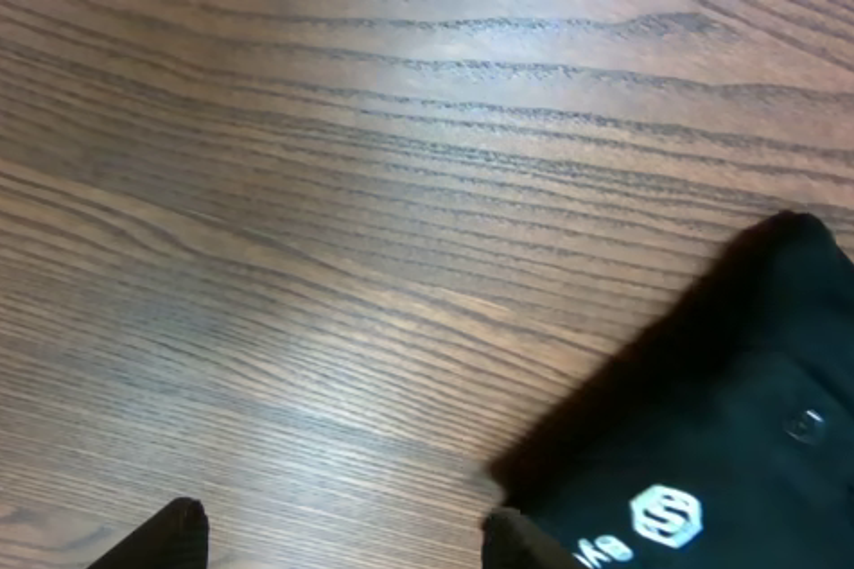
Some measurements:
Q: left/right distance from the fingertips to the white round logo near x=668, y=514
(in centimetres) Return JSON. Positive means right.
A: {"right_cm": 13.0}
Q: Give the along-axis distance from the fingertip plane to the white round logo near x=668, y=514. (in centimetres) Return JSON.
A: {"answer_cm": 10.6}
